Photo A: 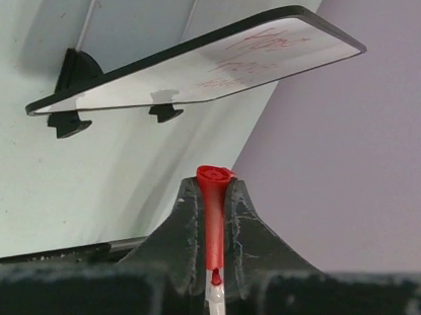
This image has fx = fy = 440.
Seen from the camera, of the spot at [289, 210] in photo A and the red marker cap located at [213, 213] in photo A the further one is the spot at [289, 210] in photo A.
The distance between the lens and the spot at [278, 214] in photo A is 34.4 in.
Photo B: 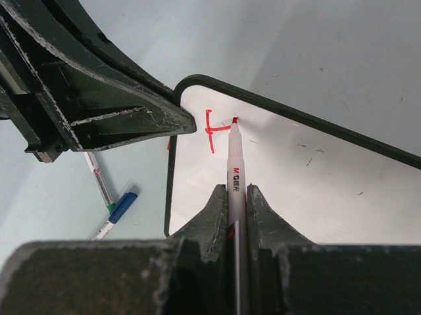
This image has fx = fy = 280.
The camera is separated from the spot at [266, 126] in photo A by 35.1 in.
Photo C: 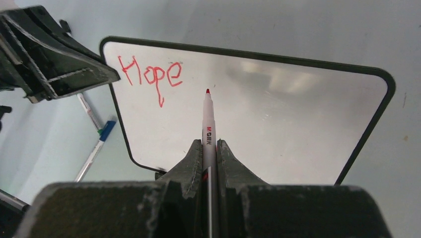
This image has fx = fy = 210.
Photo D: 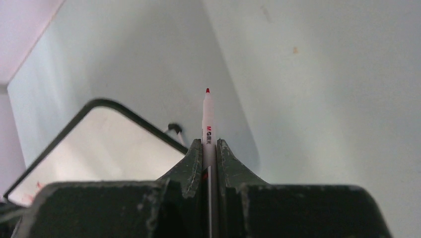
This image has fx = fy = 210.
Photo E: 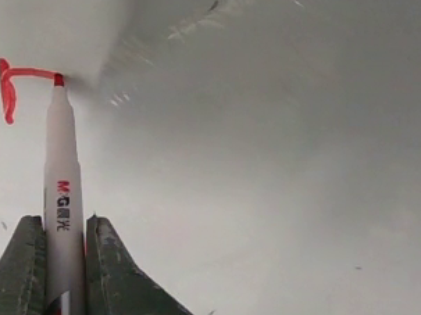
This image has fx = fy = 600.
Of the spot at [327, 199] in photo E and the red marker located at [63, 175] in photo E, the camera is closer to the red marker located at [63, 175] in photo E.
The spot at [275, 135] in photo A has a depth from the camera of 34.9 in.
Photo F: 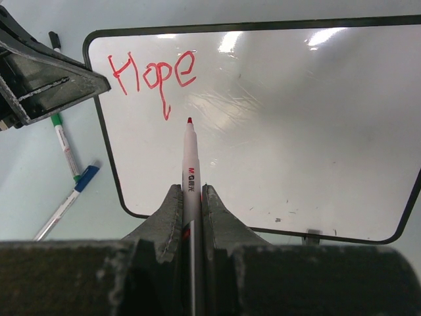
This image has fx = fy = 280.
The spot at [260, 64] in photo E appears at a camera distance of 7.1 in.
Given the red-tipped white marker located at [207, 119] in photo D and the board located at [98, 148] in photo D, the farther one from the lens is the board.
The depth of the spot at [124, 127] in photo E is 7.7 in.
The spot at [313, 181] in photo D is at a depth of 9.6 in.
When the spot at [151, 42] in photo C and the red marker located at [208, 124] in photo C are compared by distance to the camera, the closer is the red marker located at [208, 124] in photo C.
